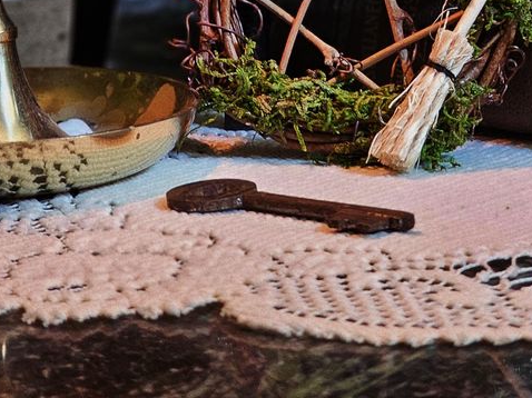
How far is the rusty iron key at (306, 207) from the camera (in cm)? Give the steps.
Edge pixels: (169, 190), (414, 220)
Real size ≈ 6.1 cm
Size in the image = √((414 − 169)² + (220 − 190)²) = 247 px
Focal length ≈ 2130 px
Distance from the camera = focal length × real size / size in the image = 2130 × 6.1 / 247 = 52.6 cm
